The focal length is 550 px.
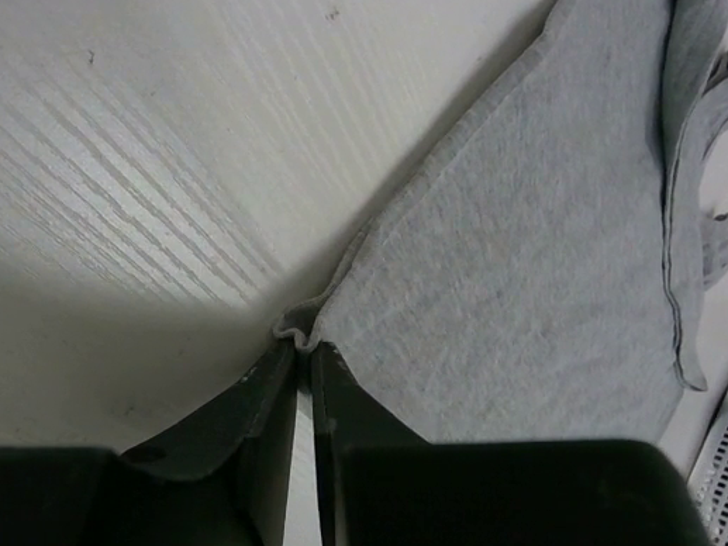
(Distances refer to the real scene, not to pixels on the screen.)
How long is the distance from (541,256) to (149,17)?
0.619 ft

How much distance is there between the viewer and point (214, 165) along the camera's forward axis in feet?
0.402

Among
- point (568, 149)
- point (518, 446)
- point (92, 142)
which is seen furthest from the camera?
point (568, 149)

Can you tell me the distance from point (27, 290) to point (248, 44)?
0.070m

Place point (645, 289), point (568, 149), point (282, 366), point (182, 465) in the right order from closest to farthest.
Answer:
point (182, 465) → point (282, 366) → point (568, 149) → point (645, 289)

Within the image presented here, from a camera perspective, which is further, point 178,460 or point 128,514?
point 178,460

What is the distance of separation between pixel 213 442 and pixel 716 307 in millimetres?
610

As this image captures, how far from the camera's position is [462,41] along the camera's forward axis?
0.177m

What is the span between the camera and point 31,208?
0.316 feet

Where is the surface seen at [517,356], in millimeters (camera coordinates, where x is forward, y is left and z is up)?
(251, -68, -38)

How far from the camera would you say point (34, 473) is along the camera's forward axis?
31 millimetres

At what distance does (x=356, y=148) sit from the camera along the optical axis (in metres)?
0.154

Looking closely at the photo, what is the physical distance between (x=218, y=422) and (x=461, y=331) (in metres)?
0.140

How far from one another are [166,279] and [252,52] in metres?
0.054

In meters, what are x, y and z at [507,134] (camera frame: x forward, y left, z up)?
(0.203, -0.051, 0.050)

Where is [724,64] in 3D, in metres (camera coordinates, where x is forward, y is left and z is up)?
(0.361, -0.223, 0.129)

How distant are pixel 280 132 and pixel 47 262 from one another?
0.062m

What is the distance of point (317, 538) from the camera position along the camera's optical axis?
0.600ft

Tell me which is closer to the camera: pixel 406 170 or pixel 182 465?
pixel 182 465

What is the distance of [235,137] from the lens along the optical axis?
0.409ft

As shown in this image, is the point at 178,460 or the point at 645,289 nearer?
the point at 178,460

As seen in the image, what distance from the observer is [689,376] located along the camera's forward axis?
0.520 m

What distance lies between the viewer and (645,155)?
30.6cm
